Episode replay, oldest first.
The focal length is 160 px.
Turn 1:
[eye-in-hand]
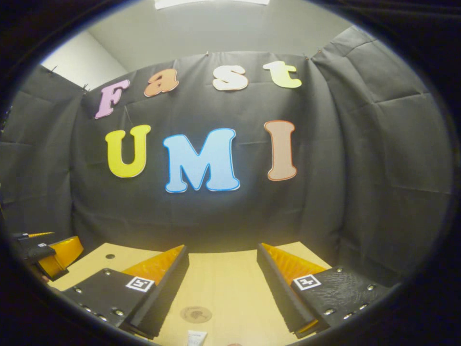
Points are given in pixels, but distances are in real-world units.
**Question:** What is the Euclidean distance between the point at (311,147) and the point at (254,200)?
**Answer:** Approximately 412 mm

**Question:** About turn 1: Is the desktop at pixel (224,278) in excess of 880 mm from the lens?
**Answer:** No

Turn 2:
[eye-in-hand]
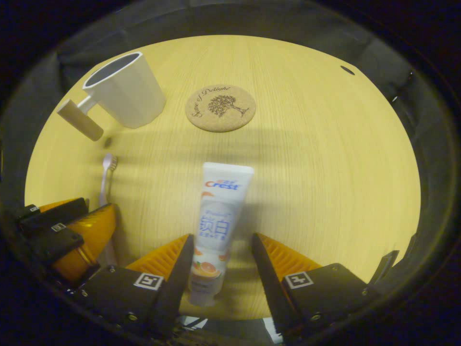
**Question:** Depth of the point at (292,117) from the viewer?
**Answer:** Approximately 207 mm

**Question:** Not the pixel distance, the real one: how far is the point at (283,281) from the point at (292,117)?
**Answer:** Approximately 221 mm

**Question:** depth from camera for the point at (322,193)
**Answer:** Approximately 171 mm

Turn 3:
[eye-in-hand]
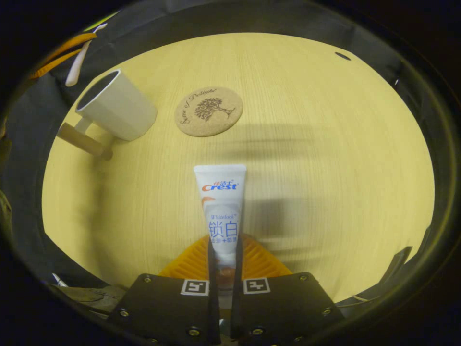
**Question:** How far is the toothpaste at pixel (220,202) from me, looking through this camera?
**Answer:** Approximately 123 mm

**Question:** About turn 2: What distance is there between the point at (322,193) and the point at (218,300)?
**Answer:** Approximately 198 mm

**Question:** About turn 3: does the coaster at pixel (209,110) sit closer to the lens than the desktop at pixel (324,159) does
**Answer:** No

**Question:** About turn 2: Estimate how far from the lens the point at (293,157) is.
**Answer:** Approximately 187 mm

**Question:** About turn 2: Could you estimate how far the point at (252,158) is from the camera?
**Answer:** Approximately 187 mm

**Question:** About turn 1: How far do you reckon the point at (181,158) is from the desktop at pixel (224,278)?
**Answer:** Approximately 607 mm

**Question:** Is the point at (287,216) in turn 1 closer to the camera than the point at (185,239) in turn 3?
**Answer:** No

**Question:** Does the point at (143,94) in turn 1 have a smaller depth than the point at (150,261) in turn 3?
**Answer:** No

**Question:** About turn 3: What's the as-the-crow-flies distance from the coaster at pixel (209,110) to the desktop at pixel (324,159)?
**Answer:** Approximately 167 mm

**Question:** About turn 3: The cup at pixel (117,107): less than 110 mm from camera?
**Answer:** No

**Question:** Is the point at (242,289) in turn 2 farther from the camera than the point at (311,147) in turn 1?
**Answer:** No

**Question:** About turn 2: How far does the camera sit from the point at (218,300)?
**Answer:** Approximately 131 mm

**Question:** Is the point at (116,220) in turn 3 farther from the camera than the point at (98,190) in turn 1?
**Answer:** No

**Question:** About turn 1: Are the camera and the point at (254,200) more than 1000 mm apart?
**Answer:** No

